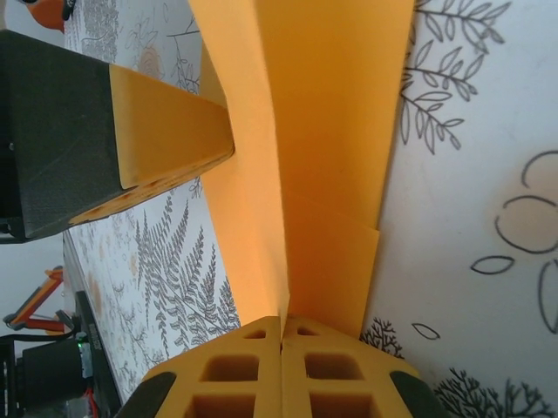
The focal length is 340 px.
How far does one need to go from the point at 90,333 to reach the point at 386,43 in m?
0.421

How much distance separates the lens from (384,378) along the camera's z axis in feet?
0.202

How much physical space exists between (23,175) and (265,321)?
80 millimetres

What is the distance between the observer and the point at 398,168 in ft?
0.235

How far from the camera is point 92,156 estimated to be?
97 millimetres

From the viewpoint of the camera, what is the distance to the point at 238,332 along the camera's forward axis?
80 millimetres

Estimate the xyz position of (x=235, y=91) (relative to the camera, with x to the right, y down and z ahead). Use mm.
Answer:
(-12, -32, 94)

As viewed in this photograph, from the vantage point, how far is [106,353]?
1.140 feet

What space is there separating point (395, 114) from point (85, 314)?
442 millimetres

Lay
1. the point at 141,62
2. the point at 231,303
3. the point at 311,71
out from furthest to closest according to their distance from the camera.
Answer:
the point at 141,62
the point at 231,303
the point at 311,71

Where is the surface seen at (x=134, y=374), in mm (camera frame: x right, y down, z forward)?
(-111, 128, 261)

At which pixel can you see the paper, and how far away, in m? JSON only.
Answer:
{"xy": [323, 131], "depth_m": 0.077}

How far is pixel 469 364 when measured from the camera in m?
0.063

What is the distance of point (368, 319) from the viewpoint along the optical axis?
0.081m

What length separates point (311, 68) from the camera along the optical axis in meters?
0.076

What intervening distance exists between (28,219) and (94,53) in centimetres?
27.1

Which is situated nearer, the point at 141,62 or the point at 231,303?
the point at 231,303

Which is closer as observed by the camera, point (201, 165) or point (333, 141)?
point (333, 141)
